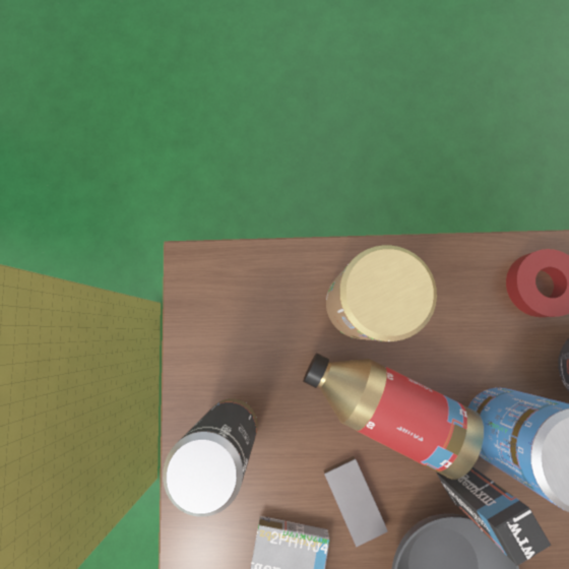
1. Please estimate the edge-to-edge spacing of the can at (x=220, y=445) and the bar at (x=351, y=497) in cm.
7.5 cm
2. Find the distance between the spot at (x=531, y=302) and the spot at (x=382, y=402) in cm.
19.2 cm
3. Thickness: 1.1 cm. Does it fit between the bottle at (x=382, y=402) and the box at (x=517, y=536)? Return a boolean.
false
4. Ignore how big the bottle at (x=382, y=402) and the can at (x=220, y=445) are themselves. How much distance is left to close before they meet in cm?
5.8 cm
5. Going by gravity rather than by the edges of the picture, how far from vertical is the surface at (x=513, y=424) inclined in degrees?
0°
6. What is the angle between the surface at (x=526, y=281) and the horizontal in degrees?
0°
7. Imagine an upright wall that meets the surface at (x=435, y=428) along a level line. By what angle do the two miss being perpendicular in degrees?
6°
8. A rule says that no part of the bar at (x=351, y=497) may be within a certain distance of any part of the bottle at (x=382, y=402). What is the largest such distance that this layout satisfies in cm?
3.2 cm
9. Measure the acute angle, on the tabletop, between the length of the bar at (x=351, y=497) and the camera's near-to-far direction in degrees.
22°
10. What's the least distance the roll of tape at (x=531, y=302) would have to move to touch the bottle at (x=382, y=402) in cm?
11.9 cm
